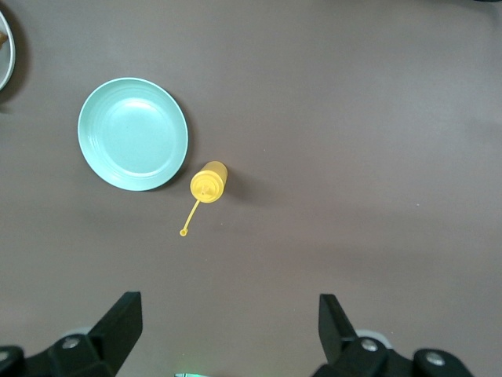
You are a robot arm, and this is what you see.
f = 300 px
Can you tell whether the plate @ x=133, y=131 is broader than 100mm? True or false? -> True
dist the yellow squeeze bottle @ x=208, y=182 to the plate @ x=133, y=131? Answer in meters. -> Around 0.226m
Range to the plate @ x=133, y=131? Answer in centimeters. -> Around 55.6cm
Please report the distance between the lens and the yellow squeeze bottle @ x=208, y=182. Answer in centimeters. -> Around 42.5cm
